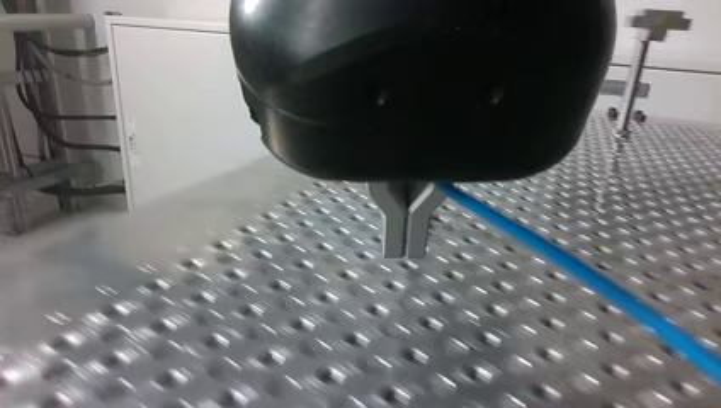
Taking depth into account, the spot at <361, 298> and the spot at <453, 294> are four centimetres apart.
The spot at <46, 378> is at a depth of fourteen centimetres.
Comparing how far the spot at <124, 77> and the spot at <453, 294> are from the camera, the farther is the spot at <124, 77>.
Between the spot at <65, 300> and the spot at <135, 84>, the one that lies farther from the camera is the spot at <135, 84>.
